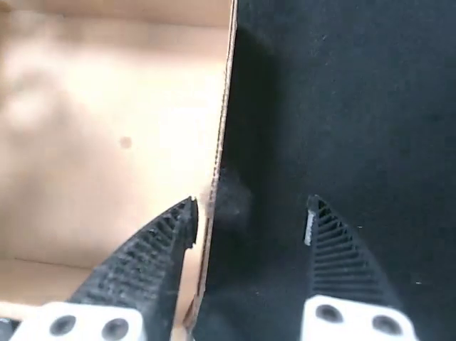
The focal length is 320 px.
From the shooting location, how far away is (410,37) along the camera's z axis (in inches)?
6.98

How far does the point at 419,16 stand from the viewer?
17.9 cm

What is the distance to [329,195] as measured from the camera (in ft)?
0.551

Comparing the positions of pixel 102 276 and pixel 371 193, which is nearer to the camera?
pixel 102 276

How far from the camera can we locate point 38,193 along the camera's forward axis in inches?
6.87

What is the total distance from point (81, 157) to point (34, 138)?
0.029m

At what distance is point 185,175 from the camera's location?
17.1 cm

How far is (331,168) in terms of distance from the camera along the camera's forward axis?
0.170 m

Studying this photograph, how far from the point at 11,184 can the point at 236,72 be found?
5.39 inches

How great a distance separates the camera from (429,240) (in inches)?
6.42

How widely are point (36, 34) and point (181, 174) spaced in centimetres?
11.7

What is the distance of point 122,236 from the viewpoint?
0.555 ft

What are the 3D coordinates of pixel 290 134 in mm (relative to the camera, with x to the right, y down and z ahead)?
(35, -17, 173)

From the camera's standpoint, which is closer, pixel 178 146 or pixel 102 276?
pixel 102 276

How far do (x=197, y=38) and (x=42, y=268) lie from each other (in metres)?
0.147

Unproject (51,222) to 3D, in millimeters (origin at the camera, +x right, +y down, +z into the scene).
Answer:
(-92, 30, 172)

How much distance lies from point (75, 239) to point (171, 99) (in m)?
0.090

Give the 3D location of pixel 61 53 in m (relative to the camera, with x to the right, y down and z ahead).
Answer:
(-0.092, -0.064, 0.183)

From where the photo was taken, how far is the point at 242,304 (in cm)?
16.3

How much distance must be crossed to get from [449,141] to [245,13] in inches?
5.08

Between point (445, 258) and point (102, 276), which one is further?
point (445, 258)
